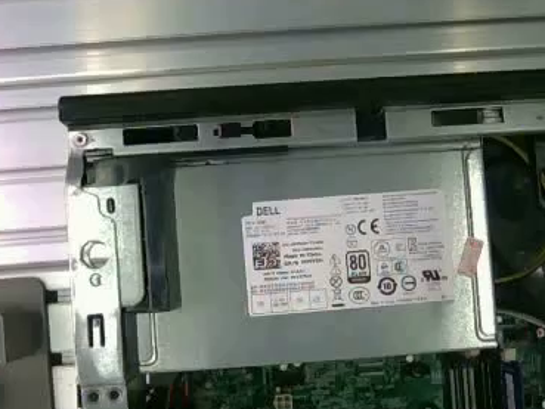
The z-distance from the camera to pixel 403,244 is 22.1 cm.
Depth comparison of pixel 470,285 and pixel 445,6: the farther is pixel 445,6.
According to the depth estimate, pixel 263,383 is 35.0 cm from the camera.
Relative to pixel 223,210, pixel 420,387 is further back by 13.4 cm.
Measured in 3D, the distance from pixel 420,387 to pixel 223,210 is 20.6 cm.
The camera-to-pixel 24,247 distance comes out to 37.0 cm.
